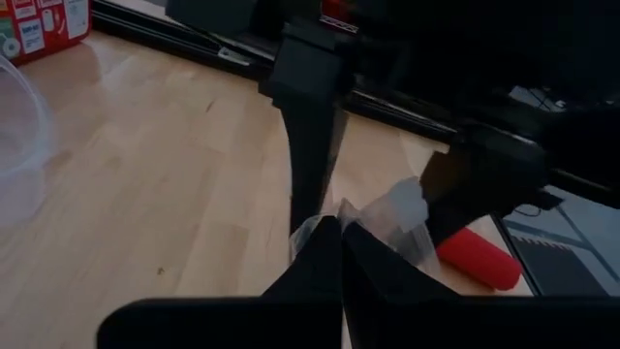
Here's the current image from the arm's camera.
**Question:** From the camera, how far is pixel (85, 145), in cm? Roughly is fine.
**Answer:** Around 30 cm

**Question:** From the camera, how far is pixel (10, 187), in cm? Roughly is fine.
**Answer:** Around 25 cm

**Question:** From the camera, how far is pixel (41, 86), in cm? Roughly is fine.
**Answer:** Around 34 cm

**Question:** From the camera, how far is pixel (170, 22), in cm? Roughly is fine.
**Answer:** Around 52 cm

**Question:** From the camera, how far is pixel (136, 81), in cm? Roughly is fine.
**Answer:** Around 40 cm

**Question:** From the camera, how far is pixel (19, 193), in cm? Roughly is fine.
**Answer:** Around 25 cm

